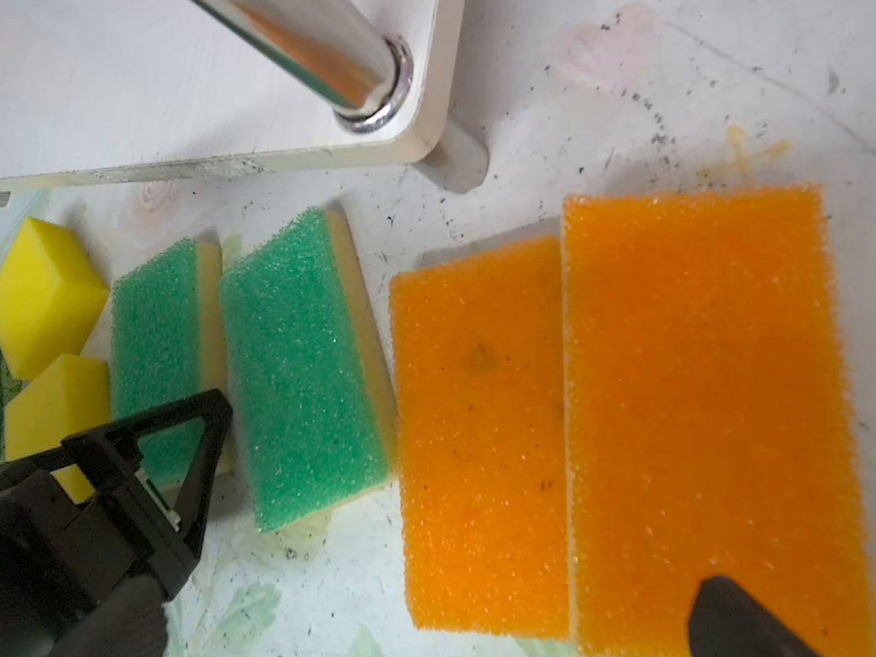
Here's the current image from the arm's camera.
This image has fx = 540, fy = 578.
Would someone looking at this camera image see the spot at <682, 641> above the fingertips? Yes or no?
No.
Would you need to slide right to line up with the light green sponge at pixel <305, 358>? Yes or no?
No
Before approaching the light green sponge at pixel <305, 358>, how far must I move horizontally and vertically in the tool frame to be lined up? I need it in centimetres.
Move the gripper 5.0 cm to the left and 3.8 cm down.
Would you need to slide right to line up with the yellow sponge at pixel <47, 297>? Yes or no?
No
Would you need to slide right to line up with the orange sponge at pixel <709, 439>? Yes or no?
Yes
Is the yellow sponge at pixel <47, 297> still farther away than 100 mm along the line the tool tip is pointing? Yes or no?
Yes
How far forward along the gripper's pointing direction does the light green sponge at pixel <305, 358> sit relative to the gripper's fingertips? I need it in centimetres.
13.3 cm along the approach axis.
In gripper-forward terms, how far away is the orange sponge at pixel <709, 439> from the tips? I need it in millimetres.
46 mm from the fingertips.
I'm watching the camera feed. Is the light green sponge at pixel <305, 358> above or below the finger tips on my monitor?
The light green sponge at pixel <305, 358> appears above the finger tips in the photo.
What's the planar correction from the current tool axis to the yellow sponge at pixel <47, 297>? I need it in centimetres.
The sideways and vertical offset from the gripper's axis to the yellow sponge at pixel <47, 297> is 23.1 cm to the left and 6.3 cm down.
